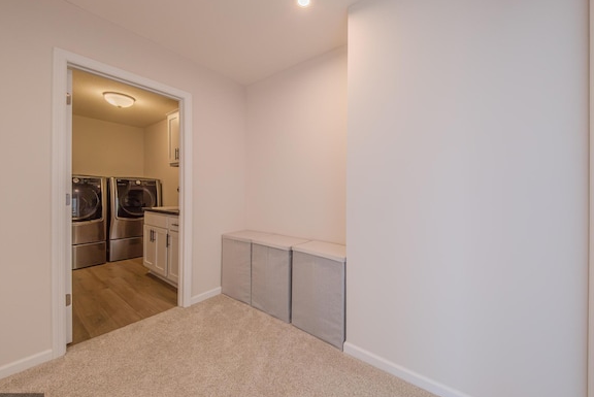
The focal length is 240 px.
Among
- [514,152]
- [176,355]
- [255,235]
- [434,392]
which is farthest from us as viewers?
[255,235]

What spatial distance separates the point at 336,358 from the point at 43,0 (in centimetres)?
314

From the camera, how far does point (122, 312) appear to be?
234cm

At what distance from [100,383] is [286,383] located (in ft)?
3.62

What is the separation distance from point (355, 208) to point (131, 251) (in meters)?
4.23

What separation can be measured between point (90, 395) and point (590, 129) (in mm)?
2811

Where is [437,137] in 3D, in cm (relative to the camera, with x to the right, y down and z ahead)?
(82, -36, 133)

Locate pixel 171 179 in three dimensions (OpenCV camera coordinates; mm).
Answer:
(-2346, -363, 4576)

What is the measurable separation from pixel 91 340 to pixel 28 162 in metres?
1.36

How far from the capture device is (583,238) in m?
0.99

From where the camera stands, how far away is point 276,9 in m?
1.72

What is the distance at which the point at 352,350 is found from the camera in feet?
5.62

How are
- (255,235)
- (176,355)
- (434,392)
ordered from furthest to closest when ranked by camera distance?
1. (255,235)
2. (176,355)
3. (434,392)

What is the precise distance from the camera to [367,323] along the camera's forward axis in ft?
5.42

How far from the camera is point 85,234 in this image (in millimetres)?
3793

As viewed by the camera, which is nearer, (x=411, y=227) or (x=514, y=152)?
(x=514, y=152)

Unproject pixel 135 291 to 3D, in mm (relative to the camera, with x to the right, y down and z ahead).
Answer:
(-1839, 1057, 2843)

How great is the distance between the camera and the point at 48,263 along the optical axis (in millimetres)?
1697

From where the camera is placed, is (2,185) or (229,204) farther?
(229,204)

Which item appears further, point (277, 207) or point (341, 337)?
point (277, 207)

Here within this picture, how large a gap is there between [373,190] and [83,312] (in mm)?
2849

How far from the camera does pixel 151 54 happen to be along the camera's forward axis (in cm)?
216

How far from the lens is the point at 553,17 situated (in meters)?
1.01
